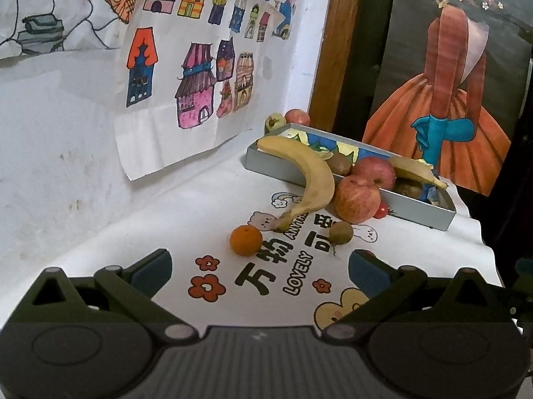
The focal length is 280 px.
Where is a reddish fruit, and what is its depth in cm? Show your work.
Position in the image: (295, 115)
Endpoints: (285, 114), (310, 118)
Apparent span = sqrt((310 - 285)**2 + (118 - 114)**2) = 25 px
True span ~ 6.4 cm
Distance from the camera = focal length * true span / apparent span = 280 * 6.4 / 25 = 71.7 cm
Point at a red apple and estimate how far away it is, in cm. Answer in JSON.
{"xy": [376, 169], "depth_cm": 37.9}
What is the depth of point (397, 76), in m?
0.80
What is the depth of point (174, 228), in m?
0.28
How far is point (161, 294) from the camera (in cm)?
20.0
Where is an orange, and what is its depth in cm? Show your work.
Position in the image: (246, 239)
Endpoints: (230, 235), (261, 245)
Apparent span = sqrt((261 - 230)**2 + (245 - 235)**2) = 33 px
True span ~ 3.1 cm
Distance from the camera = focal length * true span / apparent span = 280 * 3.1 / 33 = 26.3 cm
